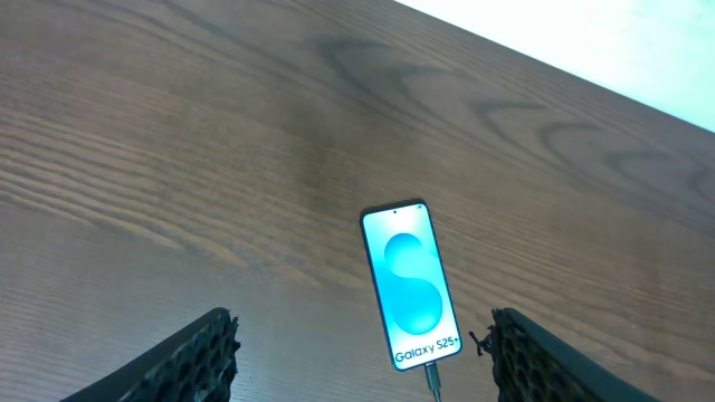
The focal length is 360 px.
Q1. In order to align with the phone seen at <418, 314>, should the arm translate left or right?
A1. To grasp the phone seen at <418, 314>, the jaws have to slide right.

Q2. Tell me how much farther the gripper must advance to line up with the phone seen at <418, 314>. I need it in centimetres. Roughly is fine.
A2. Along where the gripper points, the separation between its tips and the phone seen at <418, 314> is 20 cm.

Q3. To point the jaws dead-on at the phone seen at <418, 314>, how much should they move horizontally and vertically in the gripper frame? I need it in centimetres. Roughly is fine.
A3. The sideways and vertical offset from the gripper's axis to the phone seen at <418, 314> is 6 cm to the right and 19 cm down.

